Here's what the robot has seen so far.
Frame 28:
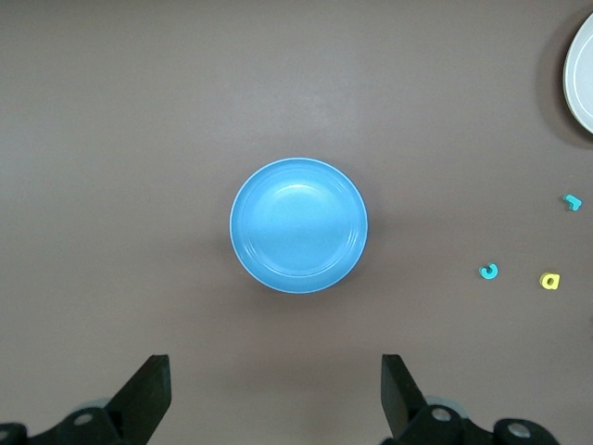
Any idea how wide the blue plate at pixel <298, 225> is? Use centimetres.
Probably around 19.6 cm.
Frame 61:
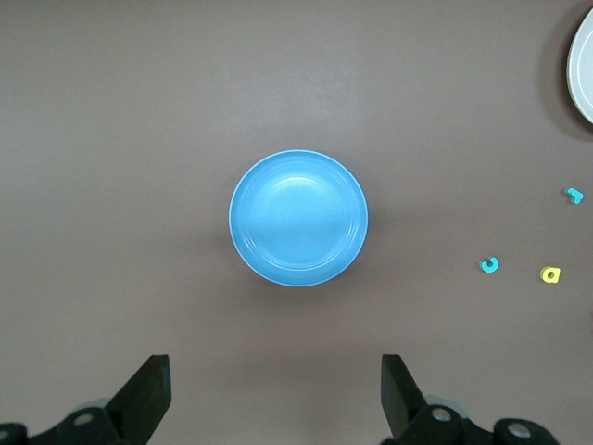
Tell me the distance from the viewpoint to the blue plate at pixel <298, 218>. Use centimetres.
52.3 cm, roughly.
